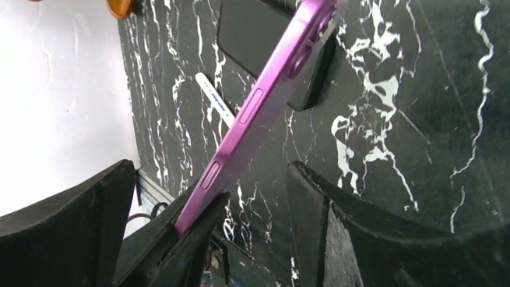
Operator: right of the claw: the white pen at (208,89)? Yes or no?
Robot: no
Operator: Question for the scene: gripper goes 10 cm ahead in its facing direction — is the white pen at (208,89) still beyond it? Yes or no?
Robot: yes
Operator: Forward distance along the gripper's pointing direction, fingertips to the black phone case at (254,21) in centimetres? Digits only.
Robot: 20
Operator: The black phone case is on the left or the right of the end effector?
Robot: right
